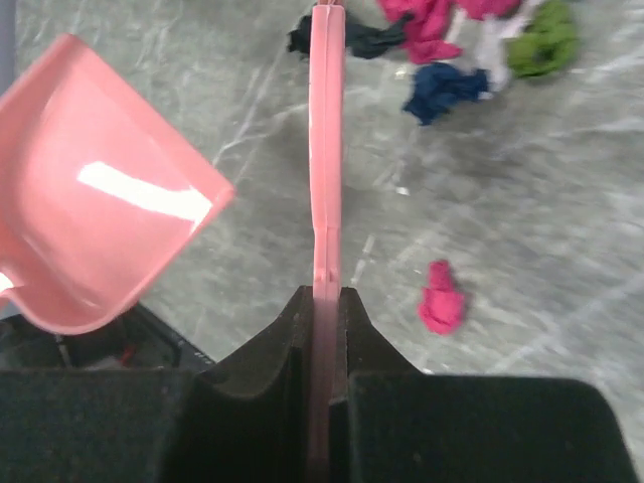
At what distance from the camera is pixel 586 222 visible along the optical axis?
0.26 metres

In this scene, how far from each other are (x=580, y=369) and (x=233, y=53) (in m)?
0.36

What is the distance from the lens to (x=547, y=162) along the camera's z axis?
263 millimetres

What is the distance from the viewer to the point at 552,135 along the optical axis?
0.847 ft

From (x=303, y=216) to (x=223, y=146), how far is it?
10.2 cm

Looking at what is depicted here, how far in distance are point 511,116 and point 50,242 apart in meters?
0.29

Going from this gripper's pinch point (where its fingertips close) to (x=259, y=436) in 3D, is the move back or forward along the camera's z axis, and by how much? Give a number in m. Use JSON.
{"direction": "back", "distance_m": 0.097}

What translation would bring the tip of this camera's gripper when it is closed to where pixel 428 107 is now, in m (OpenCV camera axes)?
(0.066, -0.105, 0.128)

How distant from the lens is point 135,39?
0.43 metres

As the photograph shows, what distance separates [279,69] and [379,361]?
31.6cm

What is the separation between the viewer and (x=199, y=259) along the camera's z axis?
0.45 m

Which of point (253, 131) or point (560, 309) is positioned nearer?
point (560, 309)

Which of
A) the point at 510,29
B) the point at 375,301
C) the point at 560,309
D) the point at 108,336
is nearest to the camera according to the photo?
the point at 510,29

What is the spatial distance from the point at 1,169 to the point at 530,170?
0.33m

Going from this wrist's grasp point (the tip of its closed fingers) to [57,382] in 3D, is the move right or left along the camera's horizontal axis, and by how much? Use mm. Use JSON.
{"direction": "left", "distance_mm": 23}

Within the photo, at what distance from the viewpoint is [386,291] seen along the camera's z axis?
0.34 m

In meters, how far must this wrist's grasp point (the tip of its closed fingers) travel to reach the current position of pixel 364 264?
0.20

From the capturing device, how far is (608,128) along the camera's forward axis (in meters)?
0.24

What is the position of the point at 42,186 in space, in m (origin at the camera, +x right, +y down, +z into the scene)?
(-0.170, -0.033, 0.274)

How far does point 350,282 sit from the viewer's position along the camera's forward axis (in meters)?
0.36

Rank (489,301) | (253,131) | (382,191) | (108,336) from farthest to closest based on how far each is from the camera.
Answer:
(108,336)
(253,131)
(382,191)
(489,301)

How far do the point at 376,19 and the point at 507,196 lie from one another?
0.15m

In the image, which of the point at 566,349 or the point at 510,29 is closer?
the point at 510,29

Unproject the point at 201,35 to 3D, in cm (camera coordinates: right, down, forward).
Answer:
(-10.5, -18.0, 38.4)

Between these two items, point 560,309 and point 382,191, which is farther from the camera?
point 382,191

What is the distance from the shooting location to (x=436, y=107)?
27.3 cm

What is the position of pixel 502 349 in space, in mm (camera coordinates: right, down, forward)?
(128, 77, 303)
